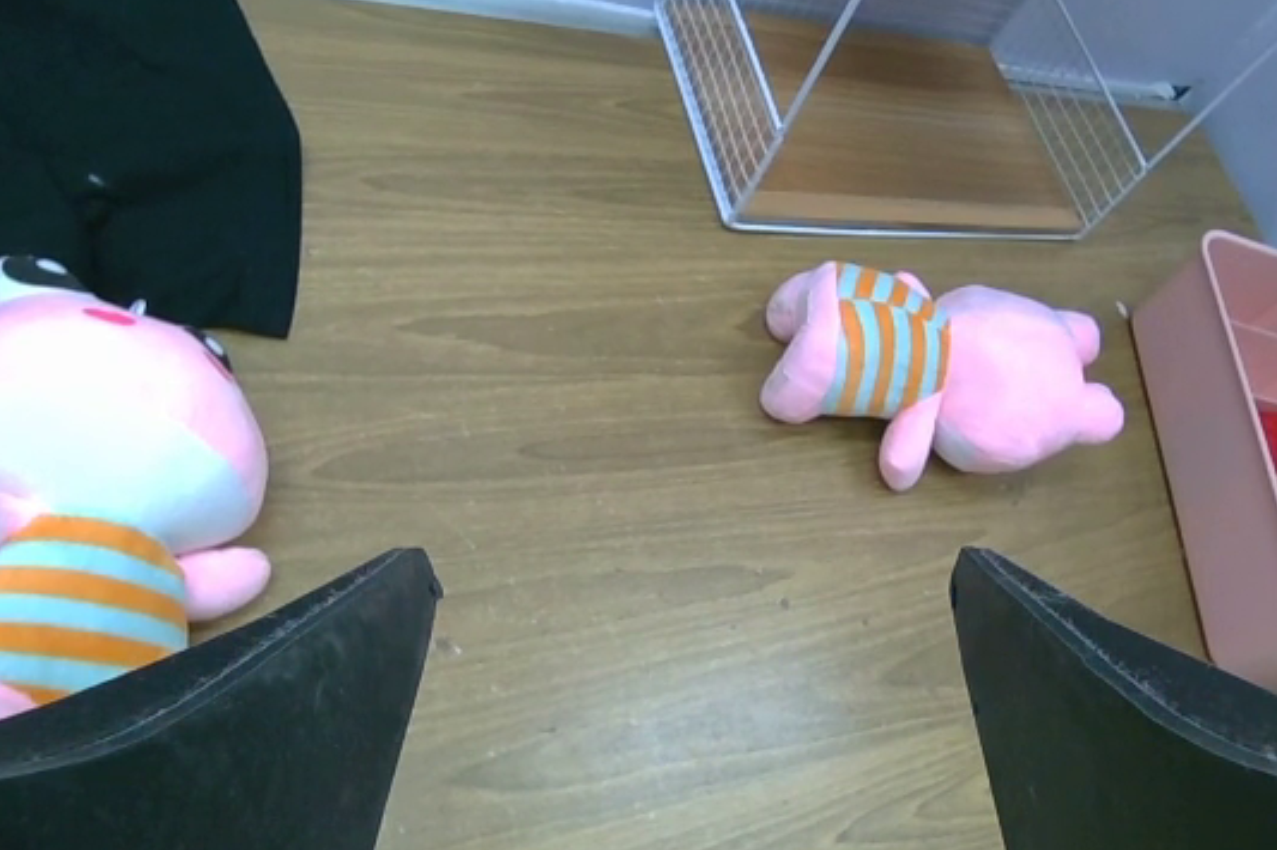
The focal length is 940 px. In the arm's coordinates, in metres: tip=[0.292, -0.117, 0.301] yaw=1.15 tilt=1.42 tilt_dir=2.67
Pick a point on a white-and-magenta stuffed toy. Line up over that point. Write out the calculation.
White-and-magenta stuffed toy: at (111, 463)
Where the gripper would land: (455, 834)
Gap right in the picture ≈ -0.141 m
Gap up in the picture ≈ 0.099 m
Picture right, in the arm's axes = (cos(yaw), sin(yaw)) = (cos(1.15), sin(1.15)) = (0.408, 0.913)
Picture up, in the arm's axes = (-sin(yaw), cos(yaw)) = (-0.913, 0.408)
Move = gap right × picture right + gap up × picture up = -0.141 × (0.408, 0.913) + 0.099 × (-0.913, 0.408) = (-0.148, -0.088) m
New position = tip + move = (0.292, -0.117) + (-0.148, -0.088) = (0.144, -0.205) m
Length of the move = √((-0.148)² + (-0.088)²) = 0.172 m
Lined up to begin with (within 0.02 m)? 0.172 ≥ 0.02, so no
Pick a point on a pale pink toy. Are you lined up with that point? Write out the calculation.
Pale pink toy: at (973, 369)
Where the gripper would land: (455, 834)
Gap right in the picture ≈ 0.229 m
Gap up in the picture ≈ 0.238 m
Picture right, in the arm's axes = (cos(yaw), sin(yaw)) = (cos(1.15), sin(1.15)) = (0.408, 0.913)
Picture up, in the arm's axes = (-sin(yaw), cos(yaw)) = (-0.913, 0.408)
Move = gap right × picture right + gap up × picture up = 0.229 × (0.408, 0.913) + 0.238 × (-0.913, 0.408) = (-0.124, 0.306) m
New position = tip + move = (0.292, -0.117) + (-0.124, 0.306) = (0.168, 0.189) m
Length of the move = √((-0.124)² + 0.306²) = 0.330 m
Lined up (within 0.02 m)? 0.330 ≥ 0.02, so no
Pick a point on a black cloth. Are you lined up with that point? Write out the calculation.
Black cloth: at (128, 140)
Where the gripper would land: (455, 834)
Gap right in the picture ≈ -0.202 m
Gap up in the picture ≈ 0.297 m
Picture right, in the arm's axes = (cos(yaw), sin(yaw)) = (cos(1.15), sin(1.15)) = (0.408, 0.913)
Picture up, in the arm's axes = (-sin(yaw), cos(yaw)) = (-0.913, 0.408)
Move = gap right × picture right + gap up × picture up = -0.202 × (0.408, 0.913) + 0.297 × (-0.913, 0.408) = (-0.354, -0.063) m
New position = tip + move = (0.292, -0.117) + (-0.354, -0.063) = (-0.062, -0.180) m
Length of the move = √((-0.354)² + (-0.063)²) = 0.360 m
Lined up (within 0.02 m)? 0.360 ≥ 0.02, so no
